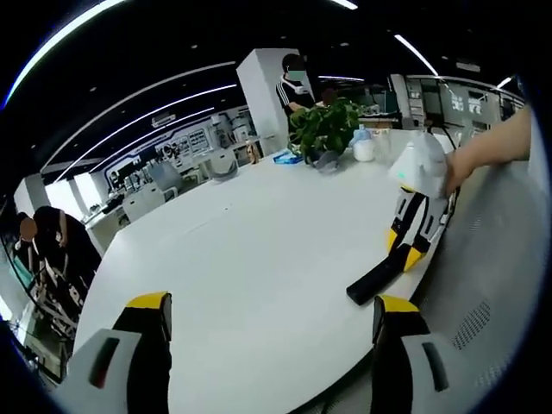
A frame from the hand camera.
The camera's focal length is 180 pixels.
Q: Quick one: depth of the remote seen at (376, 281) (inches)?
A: About 8.8 inches.
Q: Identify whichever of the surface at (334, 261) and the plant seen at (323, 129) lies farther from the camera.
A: The plant seen at (323, 129).
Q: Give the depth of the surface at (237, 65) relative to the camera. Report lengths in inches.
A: About 132.2 inches.
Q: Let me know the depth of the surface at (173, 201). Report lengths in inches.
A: About 39.1 inches.
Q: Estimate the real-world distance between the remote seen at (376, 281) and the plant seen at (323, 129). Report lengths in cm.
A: About 64.9 centimeters.
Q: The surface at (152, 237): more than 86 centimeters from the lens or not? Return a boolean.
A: False
